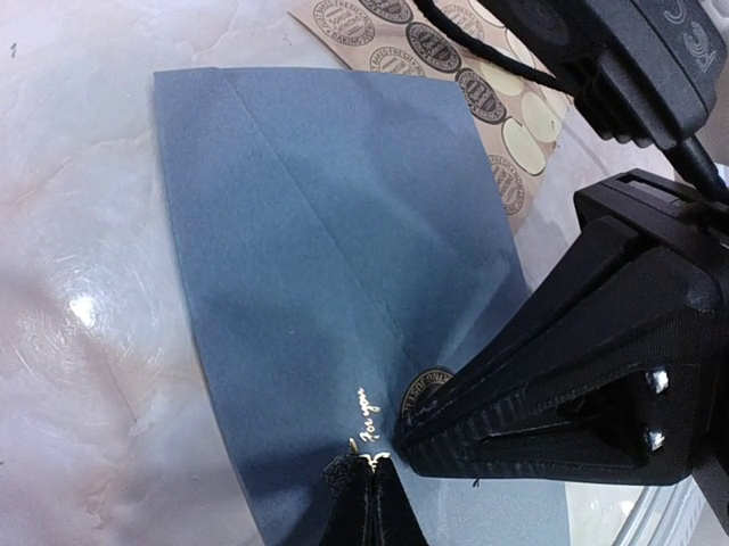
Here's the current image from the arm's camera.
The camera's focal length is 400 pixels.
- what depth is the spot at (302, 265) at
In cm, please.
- 10.0 cm
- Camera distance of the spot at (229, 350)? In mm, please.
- 88 mm
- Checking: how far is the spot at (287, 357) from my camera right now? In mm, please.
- 94 mm
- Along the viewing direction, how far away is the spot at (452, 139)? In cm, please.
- 13.5 cm
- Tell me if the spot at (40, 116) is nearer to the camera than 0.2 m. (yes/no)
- yes
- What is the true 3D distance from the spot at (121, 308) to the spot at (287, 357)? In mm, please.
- 41 mm
